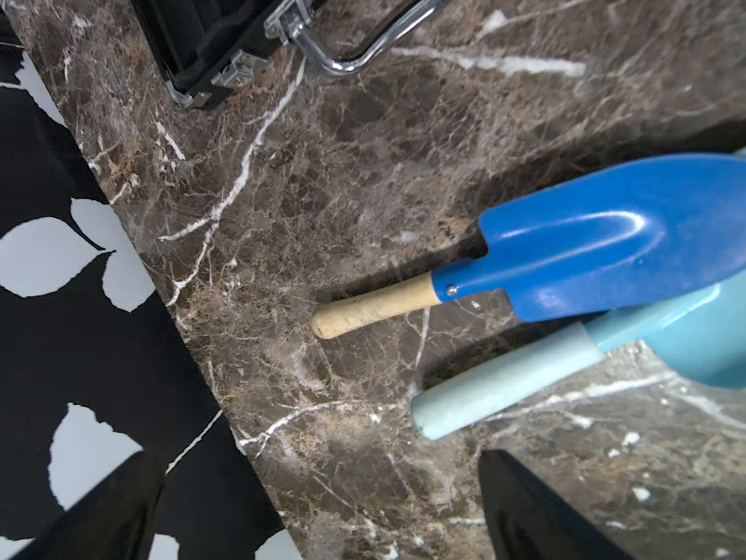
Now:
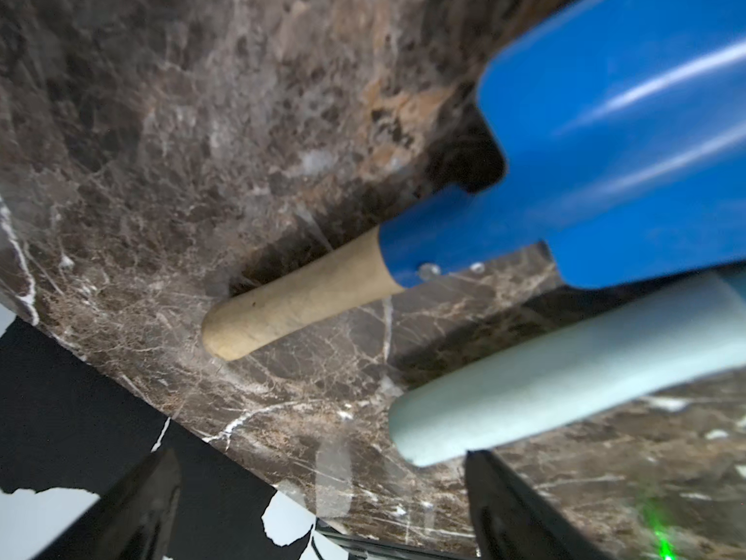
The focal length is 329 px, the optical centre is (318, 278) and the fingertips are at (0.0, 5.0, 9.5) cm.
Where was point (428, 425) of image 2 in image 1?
[437, 400]
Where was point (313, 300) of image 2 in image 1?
[391, 300]
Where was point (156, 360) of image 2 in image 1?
[248, 349]
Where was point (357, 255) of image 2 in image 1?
[419, 280]
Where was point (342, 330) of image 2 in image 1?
[393, 339]
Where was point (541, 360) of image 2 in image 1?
[503, 359]
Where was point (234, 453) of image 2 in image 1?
[262, 462]
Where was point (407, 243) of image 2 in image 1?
[444, 277]
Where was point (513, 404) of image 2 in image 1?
[486, 383]
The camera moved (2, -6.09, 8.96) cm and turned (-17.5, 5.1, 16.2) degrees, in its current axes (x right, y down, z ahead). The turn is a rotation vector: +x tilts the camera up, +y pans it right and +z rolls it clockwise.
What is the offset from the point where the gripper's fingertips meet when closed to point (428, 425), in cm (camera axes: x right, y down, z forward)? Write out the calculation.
Match in image 1: (437, 400)
Lens distortion: small
With the camera's turn undone = (437, 400) rotated by (17.5, -5.1, -16.2) degrees = (414, 263)
Shift in y = 263 - 425 = -162 px
Pixels from centre = 263 - 278 = -15 px
Depth = (focal length × move down - pixels from centre × move ahead) / shift = (329 × (-6.09) - (-15) × 8.96) / (-162) = (-2003.61 - (-134.4)) / (-162) = -1869.21 / (-162) = 11.5 cm
Right of the camera ≈ 3.9 cm
Down from the camera ≈ 4.8 cm
Offset = (right, down, depth) - fingertips = (3.9, 4.8, 11.5) - (0.0, 5.0, 9.5) = (3.9, -0.2, 2.0) cm
Would closing now pinch that exact spot? no
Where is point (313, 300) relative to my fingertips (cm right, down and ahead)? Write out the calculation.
Match in image 1: (391, 300)
Lens distortion: small
With the camera's turn undone = (391, 300) rotated by (17.5, -5.1, -16.2) degrees = (352, 182)
Shift in y = 182 - 300 = -118 px
Pixels from centre = 182 - 278 = -96 px
Depth = (focal length × move down - pixels from centre × move ahead) / shift = (329 × (-6.09) - (-96) × 8.96) / (-118) = (-2003.61 - (-860.16)) / (-118) = -1143.45 / (-118) = 9.7 cm
Right of the camera = (x - centre x) × depth / focal length = (313 - 318) × 9.7 / 329 = -0.1 cm
Down from the camera = (y - centre y) × depth / focal length = (300 - 278) × 9.7 / 329 = 0.6 cm
Offset = (right, down, depth) - fingertips = (-0.1, 0.6, 9.7) - (0.0, 5.0, 9.5) = (-0.1, -4.4, 0.2) cm
Would closing now pinch that exact spot? no
